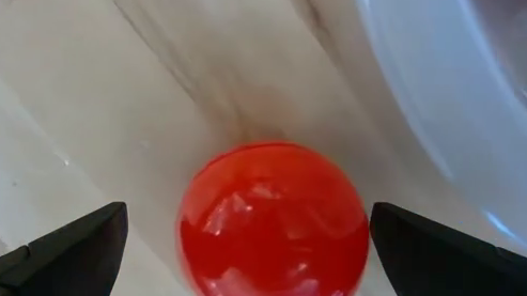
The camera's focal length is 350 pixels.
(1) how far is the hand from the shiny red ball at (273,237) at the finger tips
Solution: approx. 2.0 centimeters
